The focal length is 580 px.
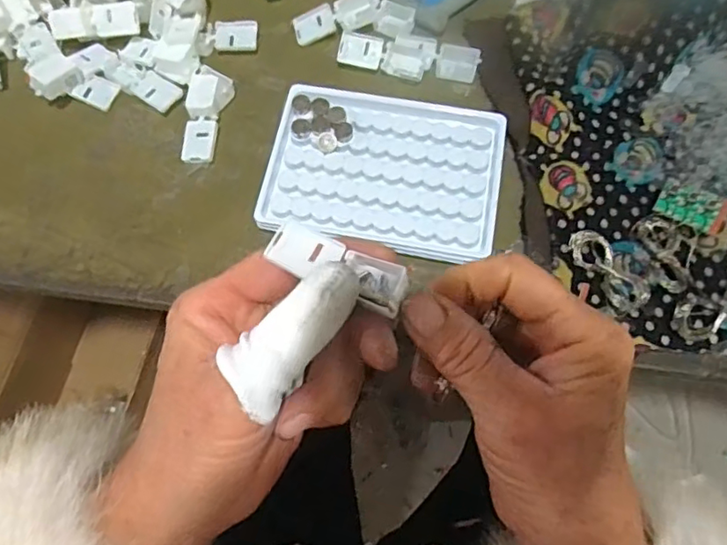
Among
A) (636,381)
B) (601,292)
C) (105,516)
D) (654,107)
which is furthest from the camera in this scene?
(636,381)

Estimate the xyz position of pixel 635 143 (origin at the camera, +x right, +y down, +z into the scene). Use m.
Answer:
(0.162, -0.077, 0.346)

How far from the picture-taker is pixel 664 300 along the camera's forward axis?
0.308 m

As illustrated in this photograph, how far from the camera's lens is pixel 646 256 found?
0.317 m

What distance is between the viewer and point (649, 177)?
33.9 cm

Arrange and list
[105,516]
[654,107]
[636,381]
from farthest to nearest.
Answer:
[636,381]
[654,107]
[105,516]

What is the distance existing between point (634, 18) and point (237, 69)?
25.3 centimetres

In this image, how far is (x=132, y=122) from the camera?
36.1cm

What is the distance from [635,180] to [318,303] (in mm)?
229

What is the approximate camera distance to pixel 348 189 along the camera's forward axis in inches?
12.97

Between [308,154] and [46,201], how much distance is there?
0.158 metres

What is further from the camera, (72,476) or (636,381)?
(636,381)

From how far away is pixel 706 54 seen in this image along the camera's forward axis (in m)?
0.361

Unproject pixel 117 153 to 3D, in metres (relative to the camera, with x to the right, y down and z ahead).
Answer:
(-0.150, -0.073, 0.354)

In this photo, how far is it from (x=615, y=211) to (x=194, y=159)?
0.249m

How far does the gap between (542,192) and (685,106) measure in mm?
111

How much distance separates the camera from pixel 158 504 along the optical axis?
0.206 meters

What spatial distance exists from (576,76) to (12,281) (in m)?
0.350

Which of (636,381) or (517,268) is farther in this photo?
(636,381)

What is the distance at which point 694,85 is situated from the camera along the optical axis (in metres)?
0.355

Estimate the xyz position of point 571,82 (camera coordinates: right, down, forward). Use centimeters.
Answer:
(12.7, -11.6, 35.3)

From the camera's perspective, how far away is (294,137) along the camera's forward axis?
34.2 centimetres

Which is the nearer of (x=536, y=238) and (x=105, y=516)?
(x=105, y=516)
